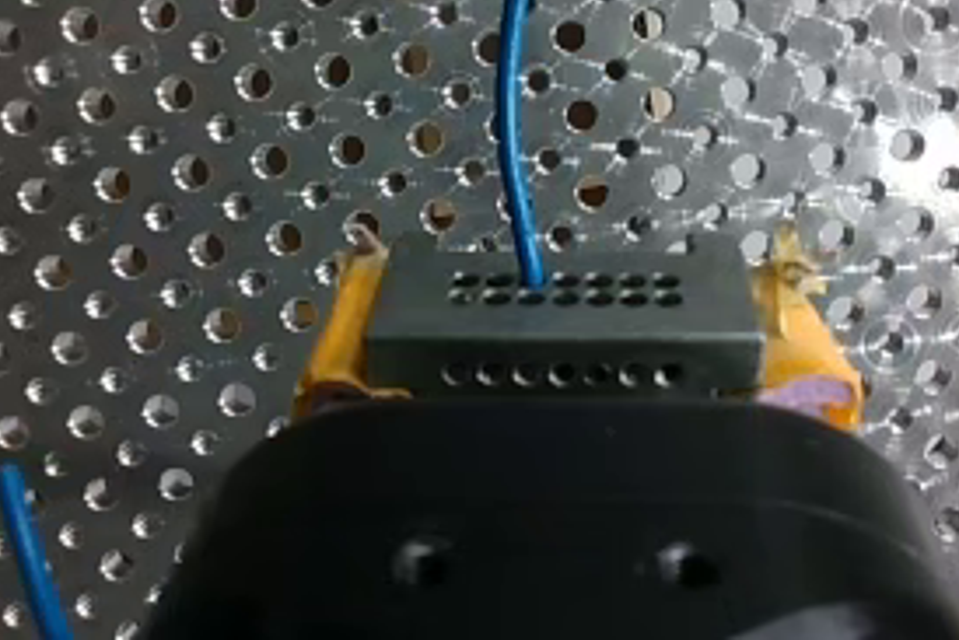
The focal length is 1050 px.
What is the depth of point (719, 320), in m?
0.112
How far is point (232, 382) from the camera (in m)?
0.273
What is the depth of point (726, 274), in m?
0.120
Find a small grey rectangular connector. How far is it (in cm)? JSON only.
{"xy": [638, 323], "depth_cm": 11.1}
